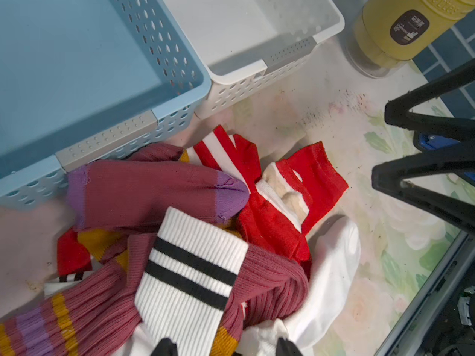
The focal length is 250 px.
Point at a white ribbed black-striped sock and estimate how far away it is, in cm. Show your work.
Pixel: (198, 255)
Edges: (136, 294), (219, 321)
Span in the image = sqrt((219 - 136)^2 + (321 - 294)^2) = 87 px
True span: about 6.8 cm
Distance from the camera = focal length * true span / span in the image = 250 * 6.8 / 87 = 19.5 cm
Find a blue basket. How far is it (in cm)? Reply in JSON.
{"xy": [40, 69], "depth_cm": 27.0}
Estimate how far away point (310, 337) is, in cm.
26.3
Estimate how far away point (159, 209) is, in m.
0.23
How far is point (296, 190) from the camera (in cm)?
30.9
